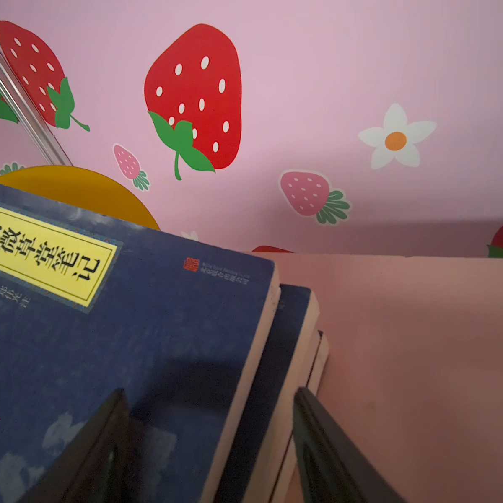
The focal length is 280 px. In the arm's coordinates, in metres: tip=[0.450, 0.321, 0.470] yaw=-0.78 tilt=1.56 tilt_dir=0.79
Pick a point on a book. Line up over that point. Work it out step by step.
Book: at (68, 304)
Where the gripper would land: (208, 406)
Gap right in the image: about -0.060 m
Gap up in the image: about 0.046 m
Image right, in the arm's axes = (cos(yaw), sin(yaw)) = (cos(-0.78), sin(-0.78)) = (0.711, -0.703)
Image up, in the arm's axes = (-sin(yaw), cos(yaw)) = (0.703, 0.711)
Move = gap right * image right + gap up * image up = -0.060 * (0.711, -0.703) + 0.046 * (0.703, 0.711) = (-0.010, 0.075) m
New position = tip + move = (0.450, 0.321) + (-0.010, 0.075) = (0.440, 0.396) m
Distance to move = sqrt((-0.010)^2 + 0.075^2) = 0.076 m
Lined up already (within 0.02 m)? 0.076 >= 0.02, so no
